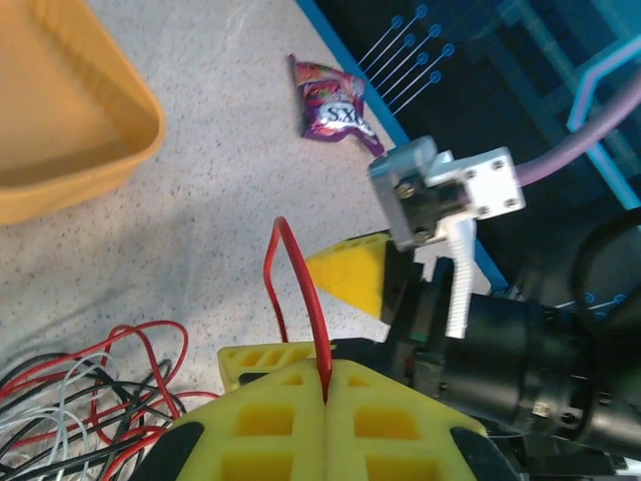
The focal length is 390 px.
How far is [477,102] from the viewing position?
0.60 meters

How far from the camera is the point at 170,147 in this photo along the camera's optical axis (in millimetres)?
381

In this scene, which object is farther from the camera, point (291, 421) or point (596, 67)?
point (596, 67)

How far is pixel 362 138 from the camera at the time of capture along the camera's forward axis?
0.54 metres

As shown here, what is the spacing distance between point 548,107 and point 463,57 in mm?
145

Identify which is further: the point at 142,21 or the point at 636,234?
the point at 636,234

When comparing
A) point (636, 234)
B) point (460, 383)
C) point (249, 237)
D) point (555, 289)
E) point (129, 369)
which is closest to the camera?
point (460, 383)

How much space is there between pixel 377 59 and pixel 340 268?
1.768 feet

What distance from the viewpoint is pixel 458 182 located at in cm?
13.9

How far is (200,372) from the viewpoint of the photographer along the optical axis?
309 mm

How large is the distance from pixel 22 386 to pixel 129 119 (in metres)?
0.21

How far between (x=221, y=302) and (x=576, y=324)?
266mm

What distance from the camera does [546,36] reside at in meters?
0.52

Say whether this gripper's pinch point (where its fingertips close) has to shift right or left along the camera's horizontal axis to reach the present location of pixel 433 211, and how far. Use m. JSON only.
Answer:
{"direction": "right", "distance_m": 0.041}

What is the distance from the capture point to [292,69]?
555mm

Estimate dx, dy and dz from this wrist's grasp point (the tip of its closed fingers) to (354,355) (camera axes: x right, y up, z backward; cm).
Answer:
(1.1, -0.8, -4.9)

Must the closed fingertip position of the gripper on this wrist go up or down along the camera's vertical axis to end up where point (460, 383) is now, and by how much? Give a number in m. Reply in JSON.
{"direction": "down", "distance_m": 0.027}

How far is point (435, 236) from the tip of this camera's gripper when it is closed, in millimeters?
81

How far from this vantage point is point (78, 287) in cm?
28.3

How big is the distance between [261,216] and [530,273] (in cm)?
48.6

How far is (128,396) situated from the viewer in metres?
0.26

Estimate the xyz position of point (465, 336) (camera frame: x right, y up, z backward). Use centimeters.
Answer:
(6.3, -4.2, -16.8)

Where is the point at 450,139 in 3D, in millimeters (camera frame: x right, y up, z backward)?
(216, 167, -648)

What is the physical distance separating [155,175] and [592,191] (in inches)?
22.73

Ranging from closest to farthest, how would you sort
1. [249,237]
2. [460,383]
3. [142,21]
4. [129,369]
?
[460,383] < [129,369] < [249,237] < [142,21]

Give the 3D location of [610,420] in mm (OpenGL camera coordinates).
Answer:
(110, -69, -147)
